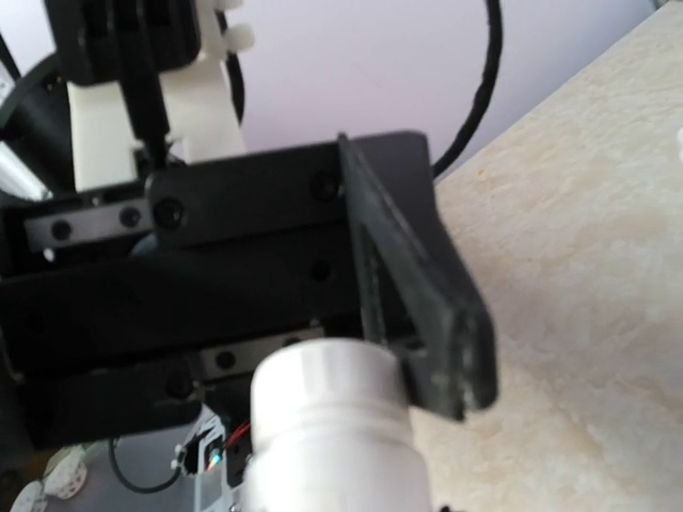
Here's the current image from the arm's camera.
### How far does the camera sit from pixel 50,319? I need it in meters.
0.13 m

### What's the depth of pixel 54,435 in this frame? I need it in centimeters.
13 cm

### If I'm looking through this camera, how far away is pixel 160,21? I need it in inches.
5 in

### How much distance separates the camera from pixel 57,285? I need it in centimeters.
13 cm

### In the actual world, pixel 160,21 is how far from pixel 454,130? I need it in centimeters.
65 cm

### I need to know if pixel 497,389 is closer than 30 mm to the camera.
no

